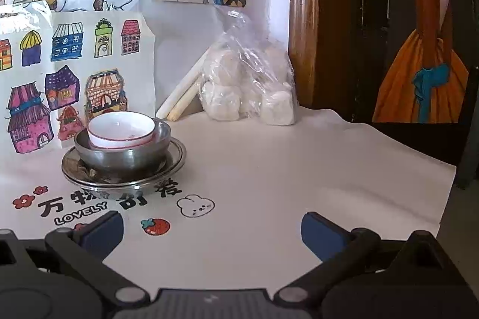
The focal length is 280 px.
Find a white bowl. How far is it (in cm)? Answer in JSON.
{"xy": [118, 128], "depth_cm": 35.4}
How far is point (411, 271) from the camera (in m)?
0.054
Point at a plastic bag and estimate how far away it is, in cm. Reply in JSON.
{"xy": [247, 76], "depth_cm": 52.3}
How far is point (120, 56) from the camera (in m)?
0.463
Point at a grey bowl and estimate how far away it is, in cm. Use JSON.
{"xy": [145, 155], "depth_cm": 31.7}
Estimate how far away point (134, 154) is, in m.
0.310
